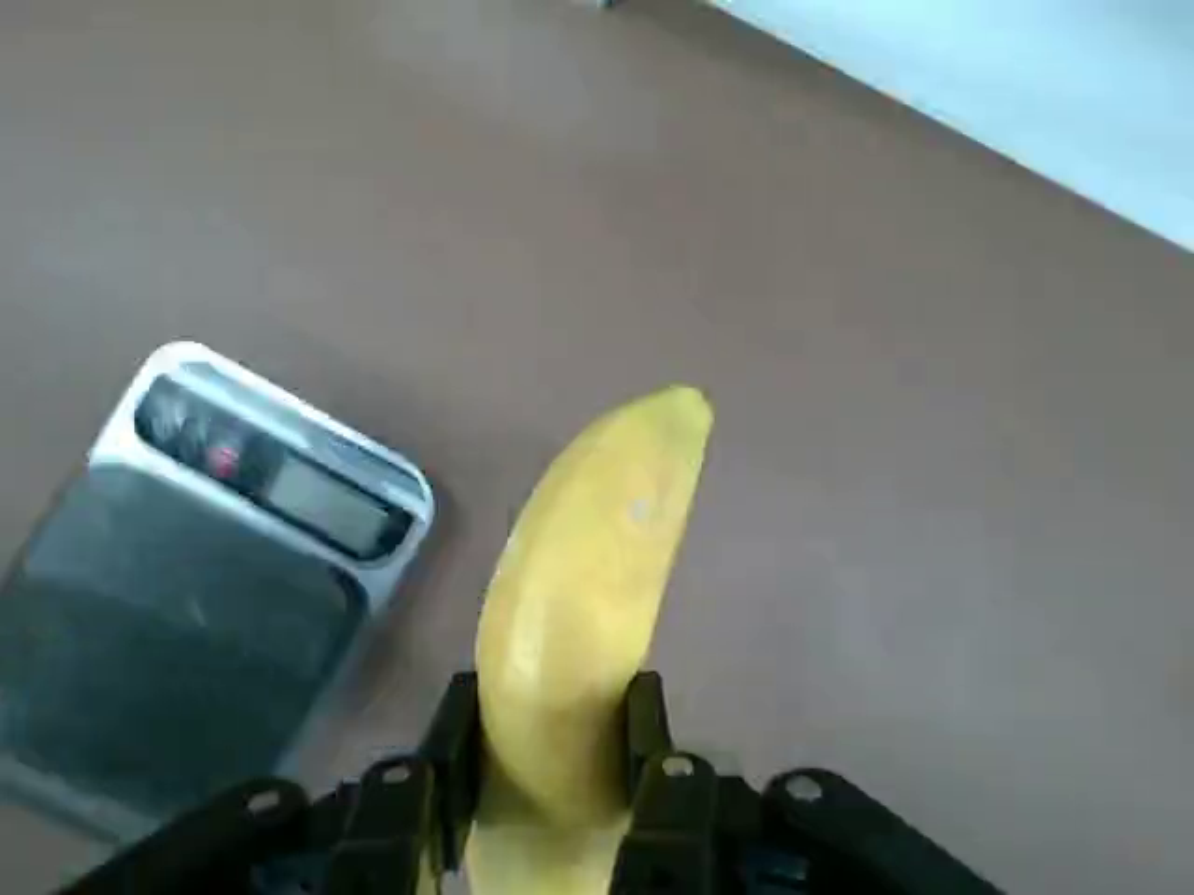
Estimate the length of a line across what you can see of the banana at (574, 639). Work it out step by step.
Real span ≈ 3.4 cm
Opposite edges: (478, 620), (646, 654)
Span in the image = sqrt((646 - 478)^2 + (654 - 620)^2) = 171 px
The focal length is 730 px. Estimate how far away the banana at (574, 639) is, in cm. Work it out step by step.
Depth = focal length * real span / span in the image = 730 * 3.4 / 171 = 14.5 cm
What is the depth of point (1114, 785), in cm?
34.5
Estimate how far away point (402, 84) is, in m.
0.368
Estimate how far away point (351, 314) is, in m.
0.354
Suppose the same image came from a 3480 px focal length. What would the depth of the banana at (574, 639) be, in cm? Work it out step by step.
Depth = focal length * real span / span in the image = 3480 * 3.4 / 171 = 69.2 cm
